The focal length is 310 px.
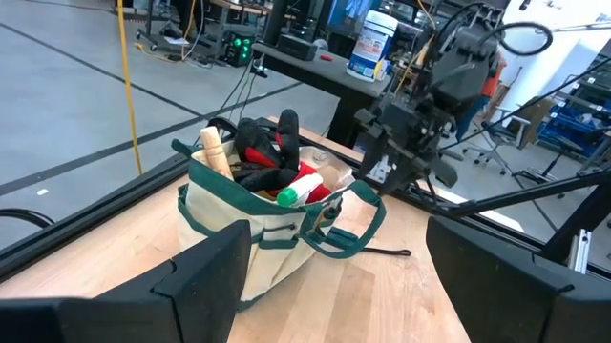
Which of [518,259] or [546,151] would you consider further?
[546,151]

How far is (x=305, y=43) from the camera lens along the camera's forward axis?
101.2 centimetres

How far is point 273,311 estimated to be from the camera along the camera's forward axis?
35.1cm

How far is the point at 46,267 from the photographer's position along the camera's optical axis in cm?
30.7

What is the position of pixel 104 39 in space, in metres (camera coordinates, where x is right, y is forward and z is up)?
(-2.505, 3.764, 1.667)

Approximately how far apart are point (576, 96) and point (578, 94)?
0.036 m

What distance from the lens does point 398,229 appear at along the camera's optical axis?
587mm

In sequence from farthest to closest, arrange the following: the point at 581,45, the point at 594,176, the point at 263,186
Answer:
the point at 581,45 > the point at 594,176 > the point at 263,186

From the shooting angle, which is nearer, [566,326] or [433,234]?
[566,326]

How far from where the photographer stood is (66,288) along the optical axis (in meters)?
0.297

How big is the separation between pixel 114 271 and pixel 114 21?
18.461ft

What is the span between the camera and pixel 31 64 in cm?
259.0

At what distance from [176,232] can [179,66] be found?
4.006 m

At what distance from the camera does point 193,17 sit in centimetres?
429.7

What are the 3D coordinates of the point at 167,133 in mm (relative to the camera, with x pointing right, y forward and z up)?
(-1077, 2361, 314)

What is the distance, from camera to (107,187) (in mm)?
1655

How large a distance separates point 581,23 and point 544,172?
233.7cm

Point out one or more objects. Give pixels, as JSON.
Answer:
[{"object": "wooden handle", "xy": [215, 151]}]
